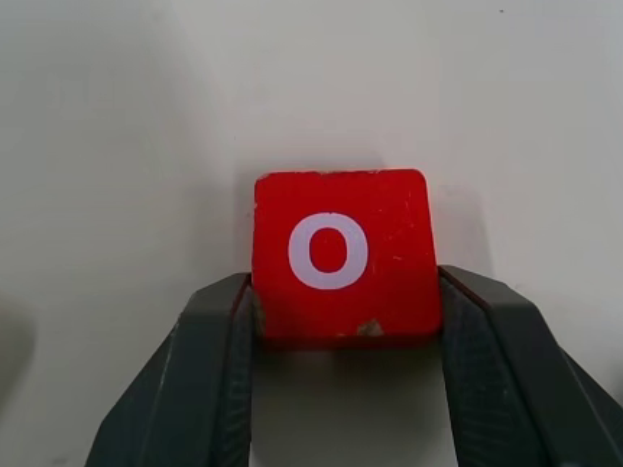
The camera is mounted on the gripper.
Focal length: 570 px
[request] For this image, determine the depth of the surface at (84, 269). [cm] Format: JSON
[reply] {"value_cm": 10.6}
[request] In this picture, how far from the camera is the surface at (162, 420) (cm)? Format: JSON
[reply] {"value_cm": 6.3}
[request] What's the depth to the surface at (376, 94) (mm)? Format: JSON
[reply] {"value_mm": 122}
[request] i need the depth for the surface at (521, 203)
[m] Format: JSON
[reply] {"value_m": 0.113}
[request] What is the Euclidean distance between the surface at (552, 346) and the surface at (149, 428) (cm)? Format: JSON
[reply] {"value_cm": 4.8}
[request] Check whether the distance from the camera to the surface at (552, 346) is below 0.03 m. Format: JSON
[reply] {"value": false}
